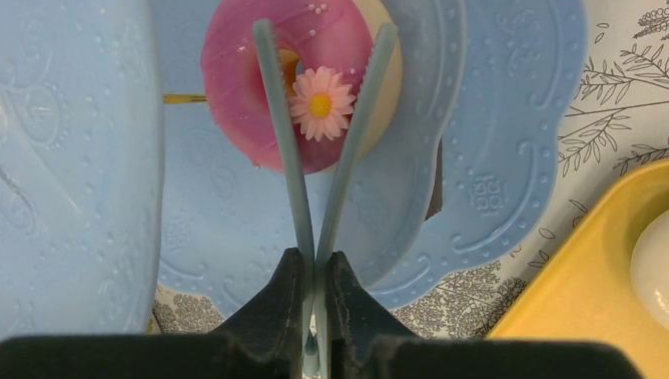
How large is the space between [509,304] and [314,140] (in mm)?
189

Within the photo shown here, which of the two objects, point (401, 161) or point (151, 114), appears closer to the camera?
point (151, 114)

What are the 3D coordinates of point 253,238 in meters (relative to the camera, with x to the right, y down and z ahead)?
(-0.037, 0.022, 0.195)

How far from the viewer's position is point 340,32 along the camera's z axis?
0.118m

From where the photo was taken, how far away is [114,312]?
0.088 metres

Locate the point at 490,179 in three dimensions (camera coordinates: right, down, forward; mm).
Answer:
(85, -5, 240)

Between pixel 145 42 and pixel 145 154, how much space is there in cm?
1.8

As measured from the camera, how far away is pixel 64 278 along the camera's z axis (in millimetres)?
98

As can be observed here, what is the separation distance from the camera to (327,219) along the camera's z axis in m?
0.127

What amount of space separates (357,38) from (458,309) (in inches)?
7.99

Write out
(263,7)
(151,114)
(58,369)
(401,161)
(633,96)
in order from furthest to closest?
(633,96) > (401,161) > (263,7) > (151,114) > (58,369)

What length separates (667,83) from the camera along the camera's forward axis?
0.202 meters

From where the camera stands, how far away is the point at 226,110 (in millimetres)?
131

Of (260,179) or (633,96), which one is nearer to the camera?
(260,179)

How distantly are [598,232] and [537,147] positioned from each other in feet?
0.175

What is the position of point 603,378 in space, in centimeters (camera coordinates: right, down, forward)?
(2.0, 1.4, 3.1)

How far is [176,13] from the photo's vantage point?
0.618 feet

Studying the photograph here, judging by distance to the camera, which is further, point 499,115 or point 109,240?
point 499,115

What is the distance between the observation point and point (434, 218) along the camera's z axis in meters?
0.261

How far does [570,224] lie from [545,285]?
0.036 metres

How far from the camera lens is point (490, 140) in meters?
0.238

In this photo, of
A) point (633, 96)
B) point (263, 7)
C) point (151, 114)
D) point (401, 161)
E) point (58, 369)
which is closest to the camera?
point (58, 369)

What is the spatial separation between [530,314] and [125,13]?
24.9cm
